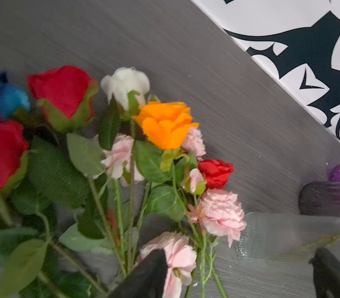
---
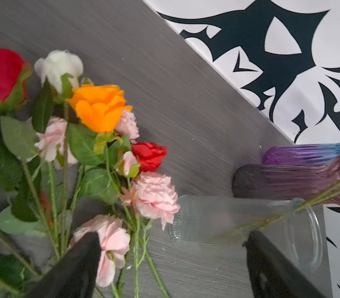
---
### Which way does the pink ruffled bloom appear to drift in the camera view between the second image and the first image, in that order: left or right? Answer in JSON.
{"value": "right"}

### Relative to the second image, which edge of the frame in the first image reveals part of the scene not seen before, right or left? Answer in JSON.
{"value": "left"}

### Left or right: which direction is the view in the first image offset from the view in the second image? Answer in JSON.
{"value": "left"}

